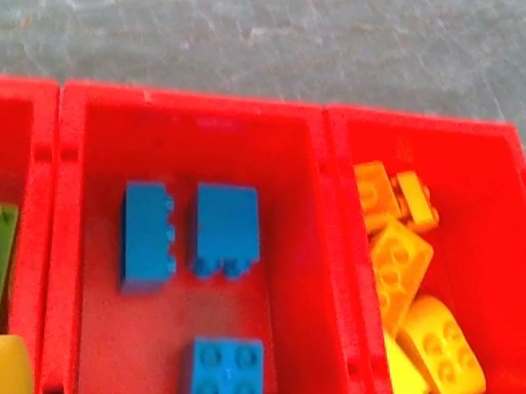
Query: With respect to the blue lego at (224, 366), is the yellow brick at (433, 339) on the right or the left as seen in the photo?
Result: right
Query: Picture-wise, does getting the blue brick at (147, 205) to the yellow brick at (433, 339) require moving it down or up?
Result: down
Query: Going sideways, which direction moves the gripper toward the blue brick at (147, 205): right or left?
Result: left
